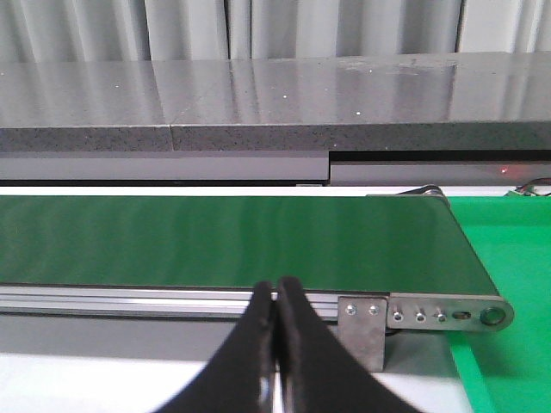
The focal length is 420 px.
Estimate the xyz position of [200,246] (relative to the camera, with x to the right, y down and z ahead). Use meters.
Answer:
(-0.061, 0.042, 0.356)

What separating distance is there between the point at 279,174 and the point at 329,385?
1.850 feet

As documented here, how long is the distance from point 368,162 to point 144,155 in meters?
0.326

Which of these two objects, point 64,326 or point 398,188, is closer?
point 64,326

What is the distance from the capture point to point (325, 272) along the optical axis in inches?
12.43

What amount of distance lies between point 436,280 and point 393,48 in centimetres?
103.1

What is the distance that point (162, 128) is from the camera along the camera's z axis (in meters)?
0.595

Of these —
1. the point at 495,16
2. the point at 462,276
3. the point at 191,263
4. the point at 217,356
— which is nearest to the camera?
the point at 217,356

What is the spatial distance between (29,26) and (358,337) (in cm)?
130.1

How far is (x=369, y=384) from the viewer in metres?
0.067

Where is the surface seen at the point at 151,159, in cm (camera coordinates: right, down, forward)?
(-17.9, -5.4, 62.5)

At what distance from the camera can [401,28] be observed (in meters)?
1.172

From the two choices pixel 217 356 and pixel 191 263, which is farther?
pixel 191 263

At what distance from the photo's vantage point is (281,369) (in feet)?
0.308

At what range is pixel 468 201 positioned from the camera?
0.491 meters

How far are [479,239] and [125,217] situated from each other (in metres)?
0.373

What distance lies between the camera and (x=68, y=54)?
4.242ft

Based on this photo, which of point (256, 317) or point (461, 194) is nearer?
point (256, 317)

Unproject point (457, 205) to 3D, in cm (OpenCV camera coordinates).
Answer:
(21.3, 1.0, 49.1)

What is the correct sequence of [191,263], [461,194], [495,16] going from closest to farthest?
[191,263] → [461,194] → [495,16]

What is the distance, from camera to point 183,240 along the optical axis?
36.5cm

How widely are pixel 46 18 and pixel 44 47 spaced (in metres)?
0.081

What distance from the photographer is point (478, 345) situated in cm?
33.3
